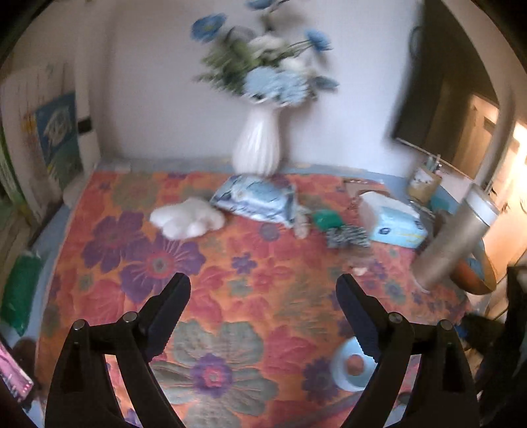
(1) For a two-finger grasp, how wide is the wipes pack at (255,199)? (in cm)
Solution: 6.5 cm.
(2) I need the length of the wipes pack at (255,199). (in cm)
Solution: 12.2 cm.
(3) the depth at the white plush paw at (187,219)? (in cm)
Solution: 23.6 cm.
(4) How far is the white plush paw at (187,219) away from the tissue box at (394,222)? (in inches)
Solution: 12.6 in.
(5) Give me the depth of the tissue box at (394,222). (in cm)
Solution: 29.2 cm.
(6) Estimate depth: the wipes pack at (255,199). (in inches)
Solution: 11.6 in.
